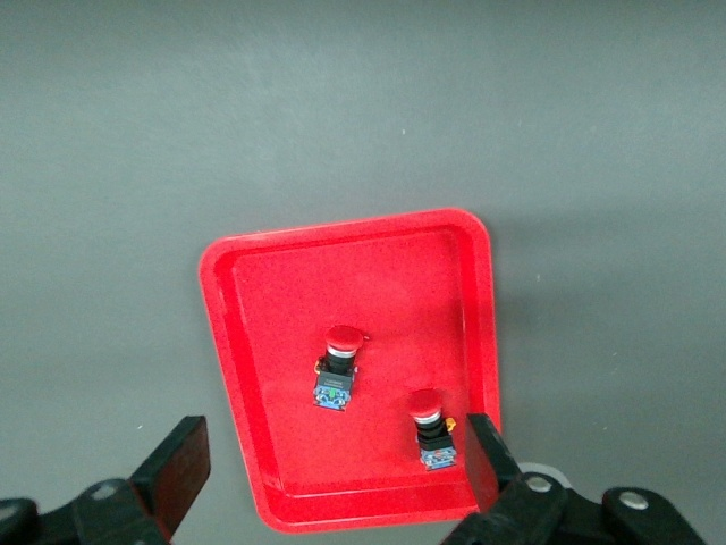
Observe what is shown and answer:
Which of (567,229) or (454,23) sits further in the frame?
(567,229)

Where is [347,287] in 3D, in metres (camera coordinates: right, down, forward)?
(-0.018, 0.010, 0.428)

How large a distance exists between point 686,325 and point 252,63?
48.0cm

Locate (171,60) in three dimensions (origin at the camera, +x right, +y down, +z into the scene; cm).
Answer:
(-16.8, -18.7, 37.7)

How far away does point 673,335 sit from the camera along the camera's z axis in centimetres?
43.6

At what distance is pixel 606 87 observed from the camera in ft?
1.232

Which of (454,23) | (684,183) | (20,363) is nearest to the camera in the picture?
(454,23)

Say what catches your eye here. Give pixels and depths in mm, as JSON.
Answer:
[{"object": "tray", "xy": [238, 340], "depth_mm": 435}]

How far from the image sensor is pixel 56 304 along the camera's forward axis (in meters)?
0.441

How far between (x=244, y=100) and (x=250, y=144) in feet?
0.123

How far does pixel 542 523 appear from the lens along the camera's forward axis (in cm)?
9.1

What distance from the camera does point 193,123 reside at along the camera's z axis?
1.282ft

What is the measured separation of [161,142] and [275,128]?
0.344 ft

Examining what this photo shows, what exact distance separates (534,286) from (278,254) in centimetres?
24.9

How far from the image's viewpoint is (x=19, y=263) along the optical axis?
0.430 metres

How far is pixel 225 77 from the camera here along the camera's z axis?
14.96 inches

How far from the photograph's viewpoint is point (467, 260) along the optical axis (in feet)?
1.333

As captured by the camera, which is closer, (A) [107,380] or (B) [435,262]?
(B) [435,262]
